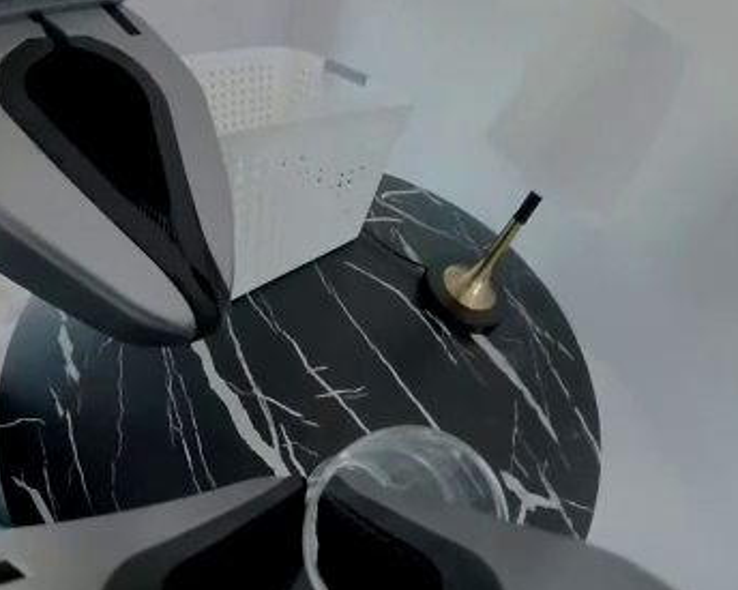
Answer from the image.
**What's the extra depth of the spot at pixel (558, 380) beyond the spot at pixel (556, 123), in centimeters? Return JSON.**
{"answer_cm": 17.1}

**is the spot at pixel (245, 393) nearer to camera compared to the spot at pixel (86, 222)
Return JSON.**
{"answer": false}

**The spot at pixel (86, 222) to the spot at pixel (558, 380), how far, in centimeters? Return JSON.**
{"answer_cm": 51.8}

**Length of the straight line joining the spot at pixel (556, 123) and the spot at pixel (567, 112), in centimeters? Return JSON.**
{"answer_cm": 1.3}

**Is the camera closer to the spot at pixel (567, 112) than to the spot at pixel (430, 226)? Return JSON.**
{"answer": true}

